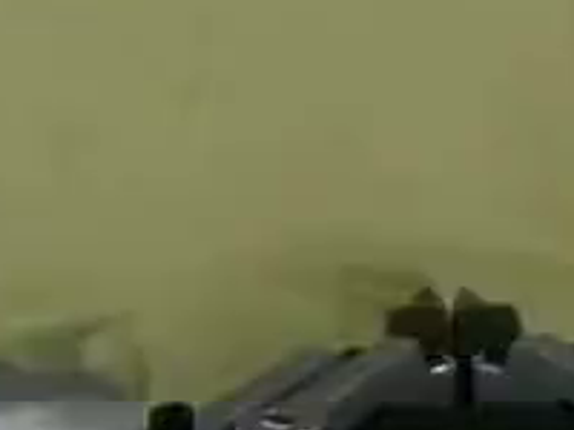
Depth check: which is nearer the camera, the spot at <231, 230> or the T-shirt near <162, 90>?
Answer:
Should be the spot at <231, 230>.
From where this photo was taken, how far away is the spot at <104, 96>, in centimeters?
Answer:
I'd estimate 46.0 cm.
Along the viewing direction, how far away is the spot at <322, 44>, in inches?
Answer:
Roughly 18.5 in.
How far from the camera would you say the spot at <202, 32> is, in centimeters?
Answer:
It's roughly 49.2 cm from the lens.
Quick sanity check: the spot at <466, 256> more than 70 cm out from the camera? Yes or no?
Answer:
no
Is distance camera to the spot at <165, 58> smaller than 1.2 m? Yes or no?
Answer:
yes
